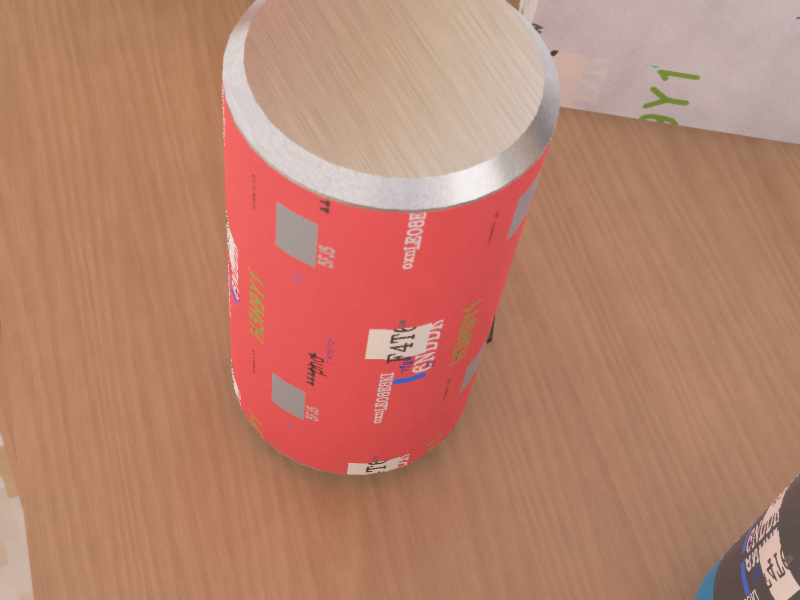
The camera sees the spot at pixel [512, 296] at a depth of 34.5 cm.
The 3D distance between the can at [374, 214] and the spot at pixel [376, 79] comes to 2.8 cm.
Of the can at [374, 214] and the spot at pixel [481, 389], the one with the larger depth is the spot at pixel [481, 389].
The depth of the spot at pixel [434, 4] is 23.3 cm.
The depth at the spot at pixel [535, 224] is 36.1 cm.
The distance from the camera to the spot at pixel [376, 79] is 22.0 cm.
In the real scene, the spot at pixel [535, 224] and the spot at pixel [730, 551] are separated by 12.1 cm, point to point.
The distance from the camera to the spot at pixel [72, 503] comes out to 29.6 cm.
